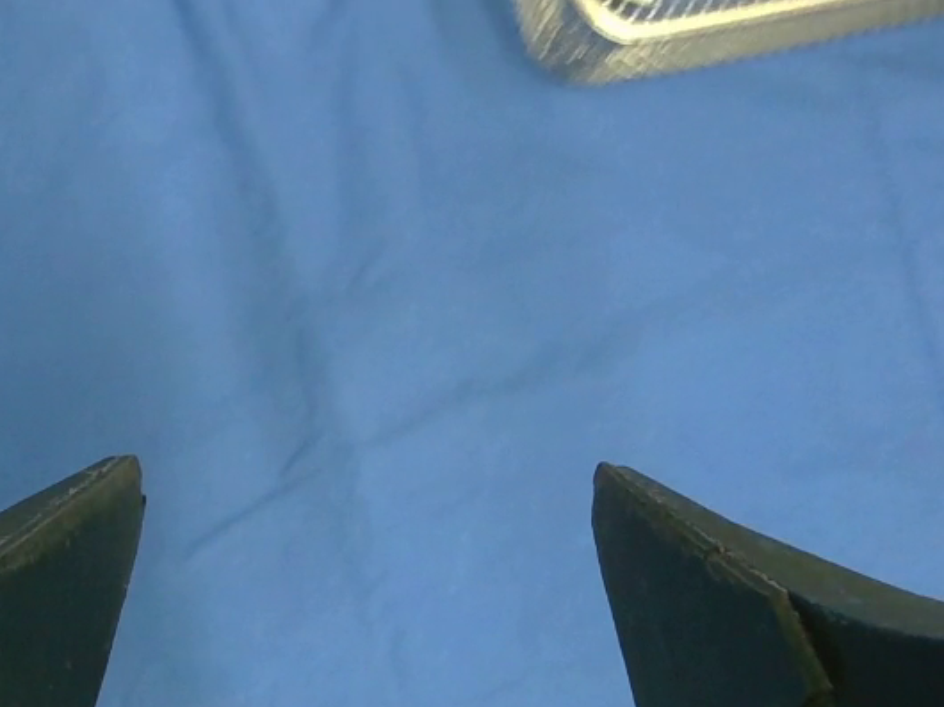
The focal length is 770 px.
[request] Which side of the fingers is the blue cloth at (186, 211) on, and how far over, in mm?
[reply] left by 80
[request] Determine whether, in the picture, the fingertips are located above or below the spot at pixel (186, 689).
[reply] above
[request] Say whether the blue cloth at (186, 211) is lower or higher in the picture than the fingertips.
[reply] higher
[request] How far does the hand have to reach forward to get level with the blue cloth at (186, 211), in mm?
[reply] 190
